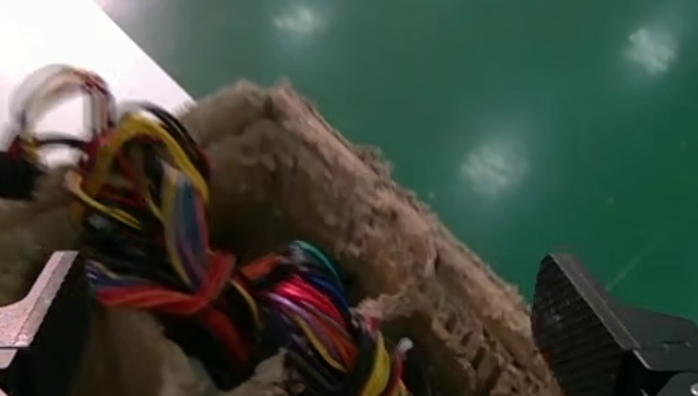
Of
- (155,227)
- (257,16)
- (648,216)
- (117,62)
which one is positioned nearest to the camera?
(155,227)

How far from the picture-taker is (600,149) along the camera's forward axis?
5.147 ft

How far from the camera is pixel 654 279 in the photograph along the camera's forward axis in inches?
53.92

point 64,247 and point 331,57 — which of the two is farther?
point 331,57

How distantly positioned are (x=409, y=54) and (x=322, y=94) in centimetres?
25.5

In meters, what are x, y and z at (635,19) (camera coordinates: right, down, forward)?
(0.714, -0.447, 1.862)

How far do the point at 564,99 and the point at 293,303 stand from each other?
5.058ft

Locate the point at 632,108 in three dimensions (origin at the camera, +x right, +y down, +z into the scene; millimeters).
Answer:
(630, -199, 1654)

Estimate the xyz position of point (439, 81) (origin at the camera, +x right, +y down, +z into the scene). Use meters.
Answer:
(0.205, -0.273, 1.684)

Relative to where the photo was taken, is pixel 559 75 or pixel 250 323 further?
pixel 559 75

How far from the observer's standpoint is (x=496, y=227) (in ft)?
4.66

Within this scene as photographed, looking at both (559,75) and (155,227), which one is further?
(559,75)

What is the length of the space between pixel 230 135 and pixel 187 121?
0.02 metres

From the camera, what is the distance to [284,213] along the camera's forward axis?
29.1cm

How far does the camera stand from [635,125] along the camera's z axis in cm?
162.0

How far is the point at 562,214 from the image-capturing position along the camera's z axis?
1451mm

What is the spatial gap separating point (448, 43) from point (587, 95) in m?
0.35

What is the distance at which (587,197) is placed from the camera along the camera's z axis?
4.876 feet

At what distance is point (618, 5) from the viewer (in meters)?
1.90

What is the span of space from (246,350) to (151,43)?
1626mm

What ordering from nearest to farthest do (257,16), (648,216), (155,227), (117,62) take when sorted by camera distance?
(155,227) → (117,62) → (648,216) → (257,16)

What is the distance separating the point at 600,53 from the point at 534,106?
10.54 inches

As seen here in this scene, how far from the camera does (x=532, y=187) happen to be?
149.4 centimetres
